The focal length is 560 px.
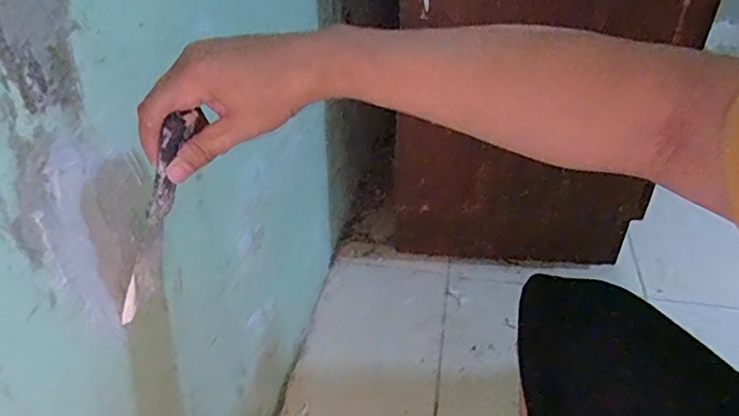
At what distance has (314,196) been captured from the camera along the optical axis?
1.078 metres

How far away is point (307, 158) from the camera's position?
1.047 meters

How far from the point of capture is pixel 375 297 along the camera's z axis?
1.126m

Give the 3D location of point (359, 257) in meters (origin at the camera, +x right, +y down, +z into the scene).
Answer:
(-0.021, 0.109, 1.236)

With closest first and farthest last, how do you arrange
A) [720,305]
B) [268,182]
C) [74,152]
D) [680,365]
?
1. [74,152]
2. [680,365]
3. [268,182]
4. [720,305]

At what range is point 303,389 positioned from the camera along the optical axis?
3.123 feet

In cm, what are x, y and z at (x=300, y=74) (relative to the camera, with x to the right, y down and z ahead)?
(-4.7, -9.1, 38.2)

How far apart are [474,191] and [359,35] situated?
0.838 metres

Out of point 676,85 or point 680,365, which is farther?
point 680,365

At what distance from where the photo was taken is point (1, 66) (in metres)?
0.335

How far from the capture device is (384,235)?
51.32 inches

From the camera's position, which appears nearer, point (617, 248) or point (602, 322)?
point (602, 322)

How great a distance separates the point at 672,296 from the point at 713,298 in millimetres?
73

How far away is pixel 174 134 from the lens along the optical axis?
0.389 m

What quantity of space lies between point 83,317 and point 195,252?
18.9 cm

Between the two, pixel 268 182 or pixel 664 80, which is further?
pixel 268 182

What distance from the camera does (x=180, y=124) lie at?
38.7cm

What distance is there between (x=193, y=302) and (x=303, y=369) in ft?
1.361

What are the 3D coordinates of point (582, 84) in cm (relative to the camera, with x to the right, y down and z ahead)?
(13.6, -7.9, 35.8)

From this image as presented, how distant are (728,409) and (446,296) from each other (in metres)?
0.693

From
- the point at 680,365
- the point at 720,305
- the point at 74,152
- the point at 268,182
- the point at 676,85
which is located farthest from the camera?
the point at 720,305

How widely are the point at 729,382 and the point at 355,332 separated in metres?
0.663

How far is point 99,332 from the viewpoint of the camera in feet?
1.467
